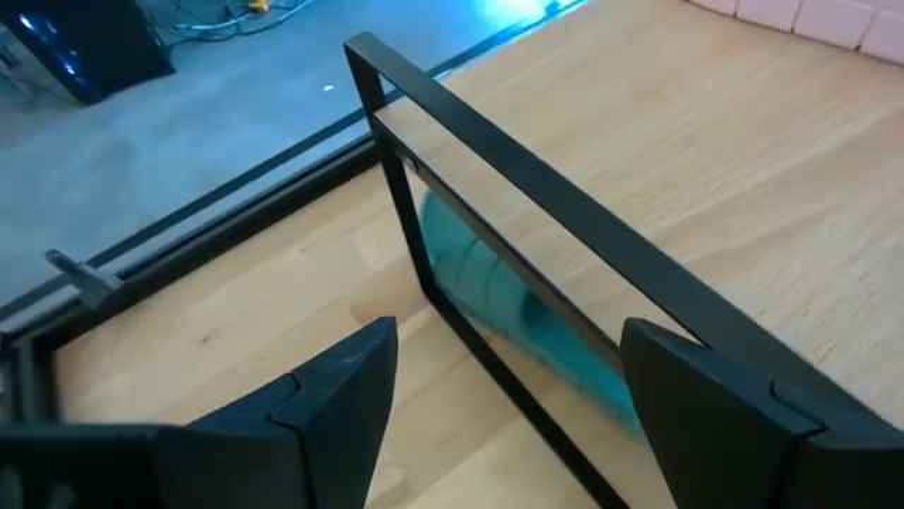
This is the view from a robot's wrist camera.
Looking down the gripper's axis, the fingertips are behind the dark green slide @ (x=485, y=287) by 17 centimeters.
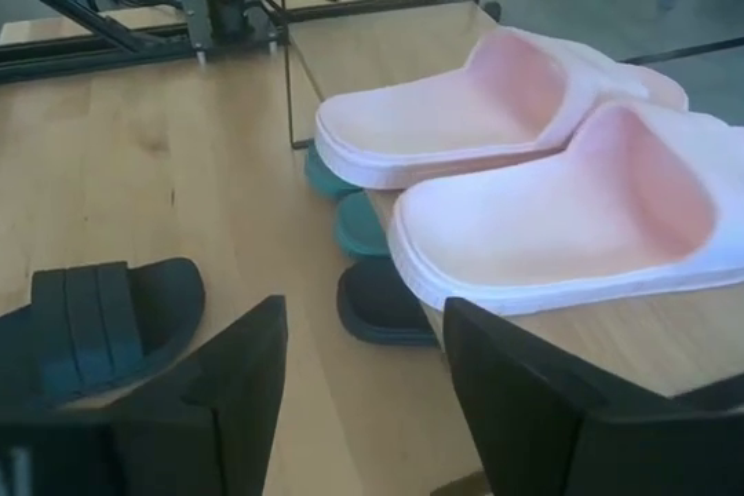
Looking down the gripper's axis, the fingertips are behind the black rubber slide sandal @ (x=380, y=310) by 23 centimeters.
